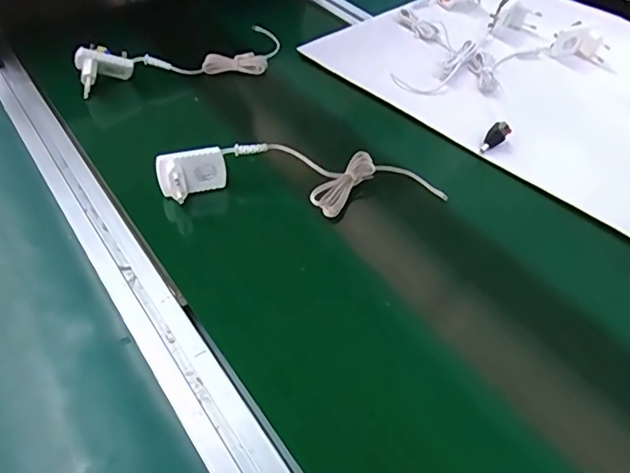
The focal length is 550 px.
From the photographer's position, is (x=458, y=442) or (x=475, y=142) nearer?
(x=458, y=442)

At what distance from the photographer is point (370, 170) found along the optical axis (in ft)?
1.74

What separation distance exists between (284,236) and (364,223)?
0.248 feet

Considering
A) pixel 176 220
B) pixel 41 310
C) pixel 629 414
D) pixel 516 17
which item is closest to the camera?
pixel 41 310

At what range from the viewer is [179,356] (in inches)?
15.61

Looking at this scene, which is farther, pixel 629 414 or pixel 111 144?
pixel 111 144

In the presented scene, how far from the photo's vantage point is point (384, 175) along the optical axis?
53.3 centimetres

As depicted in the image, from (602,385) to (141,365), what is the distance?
14.86 inches

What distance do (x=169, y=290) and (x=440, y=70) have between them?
1.418 ft

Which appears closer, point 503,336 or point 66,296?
point 66,296

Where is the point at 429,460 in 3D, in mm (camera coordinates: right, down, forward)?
(94, 185, 457)

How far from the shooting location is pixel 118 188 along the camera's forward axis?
860mm

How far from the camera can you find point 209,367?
0.39m

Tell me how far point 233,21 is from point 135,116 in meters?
0.69

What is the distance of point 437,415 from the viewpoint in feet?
1.52

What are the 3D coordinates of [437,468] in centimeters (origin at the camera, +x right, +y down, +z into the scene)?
(10.2, 19.2, 45.8)

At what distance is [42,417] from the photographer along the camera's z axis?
361mm

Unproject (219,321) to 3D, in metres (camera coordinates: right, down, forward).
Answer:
(-0.087, 0.078, 0.501)

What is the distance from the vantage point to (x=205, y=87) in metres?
0.68

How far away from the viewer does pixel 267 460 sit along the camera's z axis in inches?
13.30

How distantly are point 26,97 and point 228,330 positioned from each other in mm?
402

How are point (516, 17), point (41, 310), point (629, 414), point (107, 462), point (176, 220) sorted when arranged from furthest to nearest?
point (516, 17) → point (176, 220) → point (629, 414) → point (41, 310) → point (107, 462)

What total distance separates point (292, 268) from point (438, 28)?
1.382ft
